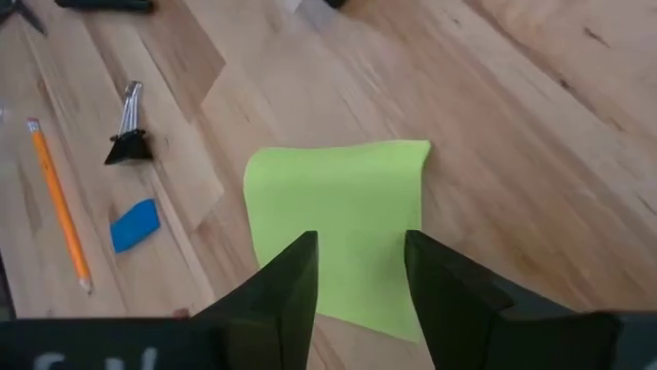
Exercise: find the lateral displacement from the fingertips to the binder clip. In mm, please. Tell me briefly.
Maybe 140 mm left.

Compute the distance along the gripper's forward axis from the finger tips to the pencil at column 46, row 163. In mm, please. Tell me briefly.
Approx. 194 mm.

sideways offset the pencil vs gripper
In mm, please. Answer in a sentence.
My estimate is 277 mm left.

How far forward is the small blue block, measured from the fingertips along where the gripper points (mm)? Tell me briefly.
Approximately 98 mm.

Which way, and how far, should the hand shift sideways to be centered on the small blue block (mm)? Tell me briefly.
Around 140 mm left.

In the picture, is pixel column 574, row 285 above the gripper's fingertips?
No.

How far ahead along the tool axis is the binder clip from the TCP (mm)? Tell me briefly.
Roughly 108 mm ahead of the tips.

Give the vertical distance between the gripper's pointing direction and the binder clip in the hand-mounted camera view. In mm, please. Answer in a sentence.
Go 5 mm up.

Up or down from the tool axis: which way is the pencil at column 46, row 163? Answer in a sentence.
It's down in the gripper's frame.

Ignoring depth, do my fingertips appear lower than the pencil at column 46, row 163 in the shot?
Yes.

